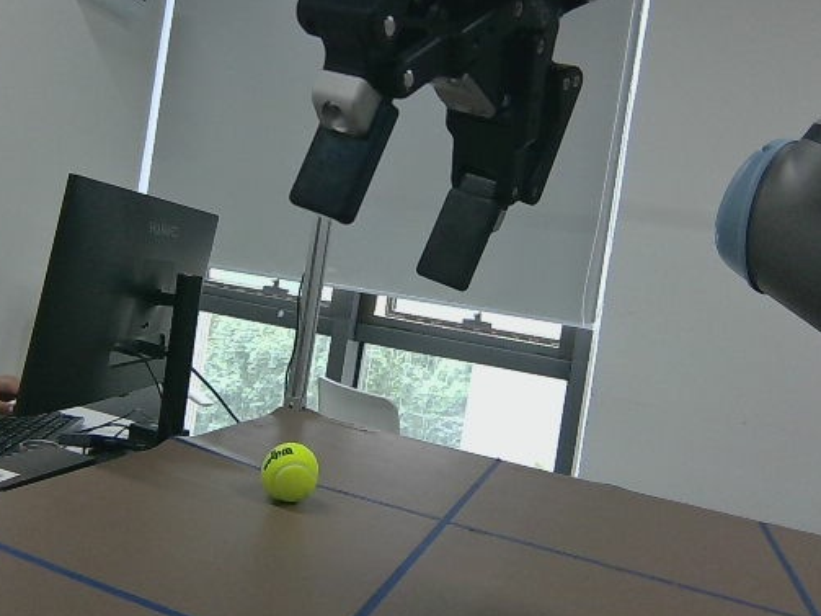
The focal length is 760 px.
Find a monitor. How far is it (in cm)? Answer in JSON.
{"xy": [115, 330], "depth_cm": 112.5}
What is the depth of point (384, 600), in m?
0.666
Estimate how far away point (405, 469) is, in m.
1.108
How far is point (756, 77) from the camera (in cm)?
222.2
